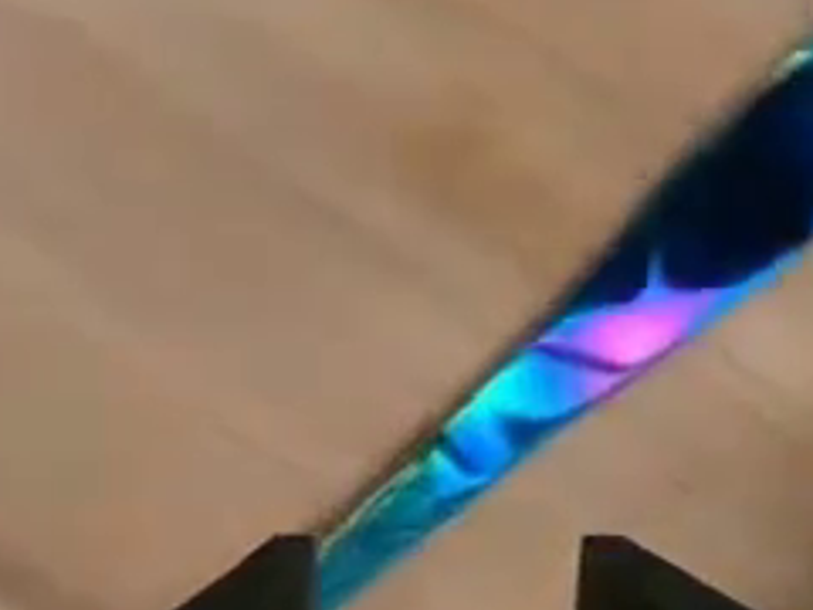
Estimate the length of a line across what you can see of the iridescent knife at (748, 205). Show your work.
True size ≈ 2.0 cm
Edges: (700, 147), (793, 259)
Size in the image = √((793 - 700)² + (259 - 147)²) = 146 px
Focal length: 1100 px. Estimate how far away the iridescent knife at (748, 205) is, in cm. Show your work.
Distance = focal length · true size / size in the image = 1100 · 2.0 / 146 = 15.1 cm
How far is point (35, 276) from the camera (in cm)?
15.8
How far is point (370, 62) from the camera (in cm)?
14.3
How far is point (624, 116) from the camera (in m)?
0.144
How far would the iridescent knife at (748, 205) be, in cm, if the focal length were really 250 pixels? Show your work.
Distance = focal length · true size / size in the image = 250 · 2.0 / 146 = 3.4 cm
